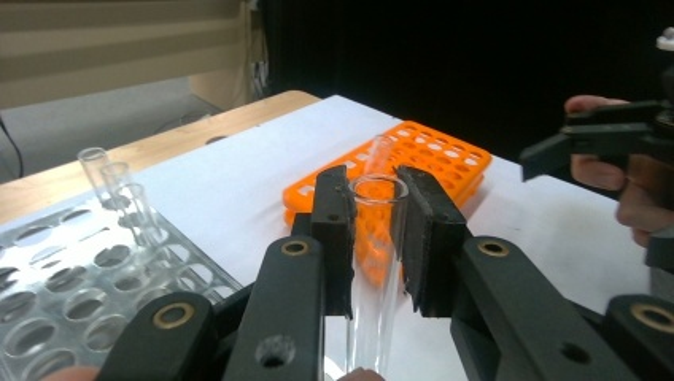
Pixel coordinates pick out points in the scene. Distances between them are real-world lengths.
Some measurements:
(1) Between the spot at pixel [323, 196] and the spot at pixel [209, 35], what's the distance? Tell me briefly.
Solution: 1781 millimetres or so.
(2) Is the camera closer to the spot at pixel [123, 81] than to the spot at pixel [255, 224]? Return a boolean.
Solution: false
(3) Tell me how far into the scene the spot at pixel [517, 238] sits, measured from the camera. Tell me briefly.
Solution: I'd say 369 millimetres.
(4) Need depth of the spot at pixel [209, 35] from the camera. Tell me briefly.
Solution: Estimated at 1606 millimetres.
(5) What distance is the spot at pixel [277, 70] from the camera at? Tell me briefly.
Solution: That's 1441 millimetres.
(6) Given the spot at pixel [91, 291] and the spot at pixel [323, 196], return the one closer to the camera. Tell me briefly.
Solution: Going with the spot at pixel [323, 196].
